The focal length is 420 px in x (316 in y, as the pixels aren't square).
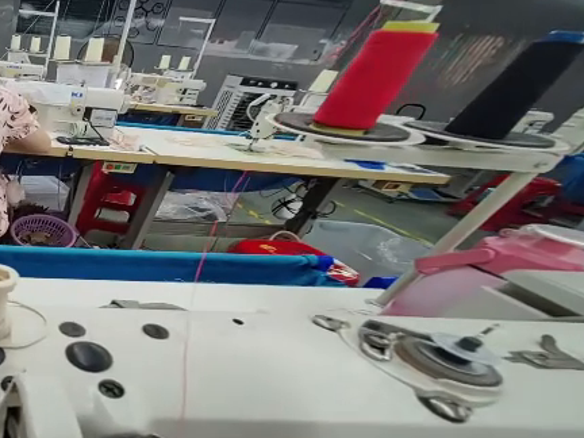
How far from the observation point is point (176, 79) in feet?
9.938

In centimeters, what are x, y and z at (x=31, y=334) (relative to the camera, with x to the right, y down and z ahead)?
(-7.9, 5.7, 13.7)

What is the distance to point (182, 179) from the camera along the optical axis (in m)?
2.184

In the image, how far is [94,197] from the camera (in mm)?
2055

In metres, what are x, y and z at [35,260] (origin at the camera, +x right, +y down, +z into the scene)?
(-0.316, 0.080, 0.562)

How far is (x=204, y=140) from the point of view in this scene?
178.1cm

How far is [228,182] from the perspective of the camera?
2.357 metres

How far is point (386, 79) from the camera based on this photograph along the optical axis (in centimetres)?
47.4

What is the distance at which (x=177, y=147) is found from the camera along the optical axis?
160.1 centimetres

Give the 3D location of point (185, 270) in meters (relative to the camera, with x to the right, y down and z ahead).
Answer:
(-0.134, 0.108, 0.728)

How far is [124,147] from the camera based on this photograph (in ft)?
4.618

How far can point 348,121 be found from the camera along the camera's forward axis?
492 mm
